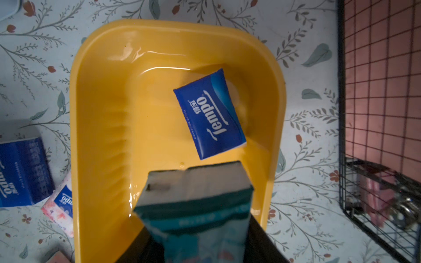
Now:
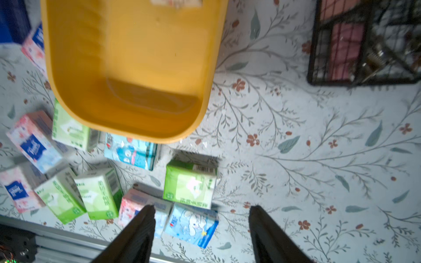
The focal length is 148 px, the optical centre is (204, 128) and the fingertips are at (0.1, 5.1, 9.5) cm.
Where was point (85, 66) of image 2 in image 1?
[111, 225]
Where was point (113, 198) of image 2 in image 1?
out of view
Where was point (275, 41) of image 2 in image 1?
[302, 173]
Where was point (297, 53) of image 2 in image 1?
[325, 181]
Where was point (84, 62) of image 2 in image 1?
[110, 222]
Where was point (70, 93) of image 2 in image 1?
out of view
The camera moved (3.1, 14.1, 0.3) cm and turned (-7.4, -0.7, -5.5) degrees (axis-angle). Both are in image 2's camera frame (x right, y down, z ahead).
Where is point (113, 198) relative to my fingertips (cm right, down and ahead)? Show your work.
Match in image 1: out of view, so can't triangulate
Depth ≈ 23.5 cm
Right of the camera ≈ -14.5 cm
Down from the camera ≈ 10.4 cm
Offset = (right, down, depth) − fingertips = (-14.5, 10.4, 23.5) − (0.1, 5.1, 9.5) = (-14.6, 5.3, 14.0) cm
Between the fingers? no
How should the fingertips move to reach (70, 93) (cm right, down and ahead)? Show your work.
Match in image 1: out of view, so can't triangulate
Depth ≈ 16.3 cm
Right of the camera ≈ -14.7 cm
Down from the camera ≈ -3.7 cm
Offset = (right, down, depth) − fingertips = (-14.7, -3.7, 16.3) − (0.1, 5.1, 9.5) = (-14.8, -8.8, 6.8) cm
Between the fingers? no
